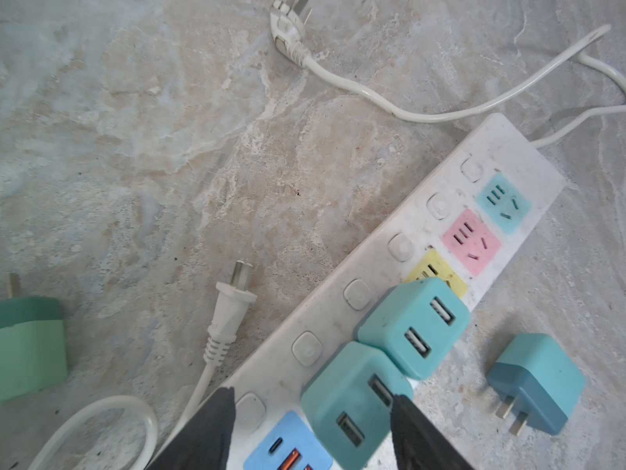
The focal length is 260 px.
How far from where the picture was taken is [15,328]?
0.420 ft

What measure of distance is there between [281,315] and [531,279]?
0.665ft

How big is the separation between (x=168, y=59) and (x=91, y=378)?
0.702ft

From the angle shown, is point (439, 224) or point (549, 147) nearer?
point (439, 224)

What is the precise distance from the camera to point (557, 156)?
0.820 ft

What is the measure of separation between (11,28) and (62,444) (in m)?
0.266

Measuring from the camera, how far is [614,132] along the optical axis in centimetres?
27.0

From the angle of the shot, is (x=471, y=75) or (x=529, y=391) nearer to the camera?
(x=529, y=391)

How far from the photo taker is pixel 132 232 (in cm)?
17.2

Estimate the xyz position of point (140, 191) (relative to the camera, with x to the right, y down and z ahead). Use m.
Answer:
(-0.116, -0.027, 0.180)

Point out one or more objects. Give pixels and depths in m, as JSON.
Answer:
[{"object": "end socket", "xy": [502, 204], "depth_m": 0.187}, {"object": "pink socket", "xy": [472, 242], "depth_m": 0.175}, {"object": "seated teal plug", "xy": [352, 407], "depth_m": 0.098}]

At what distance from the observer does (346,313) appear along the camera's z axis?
0.150m

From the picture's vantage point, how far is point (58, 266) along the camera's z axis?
0.160 meters

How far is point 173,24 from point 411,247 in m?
0.248

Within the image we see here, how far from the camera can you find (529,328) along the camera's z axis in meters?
0.198

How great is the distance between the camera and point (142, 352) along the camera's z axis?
0.154 metres

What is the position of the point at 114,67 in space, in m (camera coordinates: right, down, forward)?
(-0.147, -0.117, 0.202)

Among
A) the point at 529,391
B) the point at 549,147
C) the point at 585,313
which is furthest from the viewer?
the point at 549,147
